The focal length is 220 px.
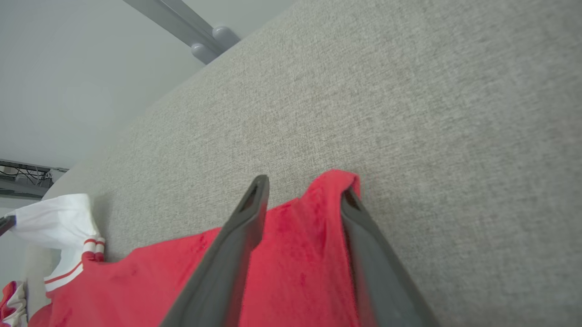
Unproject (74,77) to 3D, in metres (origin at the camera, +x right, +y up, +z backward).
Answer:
(-0.536, 0.211, -0.527)

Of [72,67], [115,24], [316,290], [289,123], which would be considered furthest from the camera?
[72,67]

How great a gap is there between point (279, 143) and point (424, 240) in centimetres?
9.1

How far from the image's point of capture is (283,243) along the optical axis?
0.12 meters

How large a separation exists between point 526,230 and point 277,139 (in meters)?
0.12

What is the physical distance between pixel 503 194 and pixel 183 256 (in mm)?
180

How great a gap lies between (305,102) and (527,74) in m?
0.10

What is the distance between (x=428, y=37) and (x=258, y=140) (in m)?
0.11

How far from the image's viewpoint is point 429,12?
11.9 centimetres

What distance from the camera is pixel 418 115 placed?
0.350ft

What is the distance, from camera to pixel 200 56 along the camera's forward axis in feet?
1.69

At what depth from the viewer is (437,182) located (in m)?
0.10

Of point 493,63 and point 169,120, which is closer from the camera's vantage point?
point 493,63

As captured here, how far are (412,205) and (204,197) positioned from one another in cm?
13.1

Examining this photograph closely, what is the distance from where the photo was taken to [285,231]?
12.6cm

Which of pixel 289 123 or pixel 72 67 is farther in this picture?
pixel 72 67

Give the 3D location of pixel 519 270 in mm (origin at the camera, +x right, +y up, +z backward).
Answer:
(82, -39, -77)

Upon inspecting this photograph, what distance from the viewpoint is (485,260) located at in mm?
82

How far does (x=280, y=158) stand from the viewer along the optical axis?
13.7 centimetres

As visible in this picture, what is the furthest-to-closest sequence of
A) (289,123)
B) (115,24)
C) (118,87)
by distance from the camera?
(118,87) > (115,24) > (289,123)

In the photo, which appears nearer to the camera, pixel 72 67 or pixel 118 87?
pixel 72 67

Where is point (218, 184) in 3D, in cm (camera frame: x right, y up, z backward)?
(-5.1, -1.5, -15.6)

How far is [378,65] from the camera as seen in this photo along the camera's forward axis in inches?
4.87
